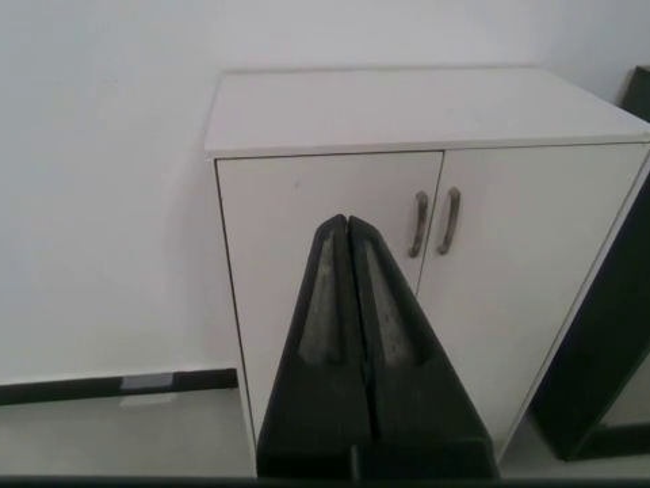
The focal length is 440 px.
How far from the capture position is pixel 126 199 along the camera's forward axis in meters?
0.774

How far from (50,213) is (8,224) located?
0.080 m

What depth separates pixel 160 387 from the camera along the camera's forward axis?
3.506 feet

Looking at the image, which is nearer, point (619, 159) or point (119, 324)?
point (619, 159)

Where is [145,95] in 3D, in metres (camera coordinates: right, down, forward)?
(-0.279, -0.231, 0.678)

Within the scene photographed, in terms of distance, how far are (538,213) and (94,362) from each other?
97.4 centimetres

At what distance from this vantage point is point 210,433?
1.007 meters

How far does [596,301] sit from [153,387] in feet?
3.265

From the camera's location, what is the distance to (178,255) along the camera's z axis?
860mm

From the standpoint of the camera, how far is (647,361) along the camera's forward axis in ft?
2.535

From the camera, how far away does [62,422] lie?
1.002 m

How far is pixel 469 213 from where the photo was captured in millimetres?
563

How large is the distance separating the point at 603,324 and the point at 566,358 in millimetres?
138

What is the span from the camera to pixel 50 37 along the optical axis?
610 mm

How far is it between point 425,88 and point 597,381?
666 mm

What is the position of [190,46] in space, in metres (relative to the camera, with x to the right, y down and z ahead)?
(-0.199, -0.292, 0.647)

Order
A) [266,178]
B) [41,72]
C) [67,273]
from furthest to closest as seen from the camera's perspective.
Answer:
1. [67,273]
2. [41,72]
3. [266,178]

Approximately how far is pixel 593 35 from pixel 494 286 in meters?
0.446

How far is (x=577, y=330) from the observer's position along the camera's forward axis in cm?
90.0

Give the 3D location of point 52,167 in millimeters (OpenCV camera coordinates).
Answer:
(-456, -128, 719)

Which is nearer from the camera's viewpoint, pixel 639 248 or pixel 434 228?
pixel 434 228

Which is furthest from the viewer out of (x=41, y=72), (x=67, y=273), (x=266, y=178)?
(x=67, y=273)

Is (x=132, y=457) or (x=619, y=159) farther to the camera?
(x=132, y=457)
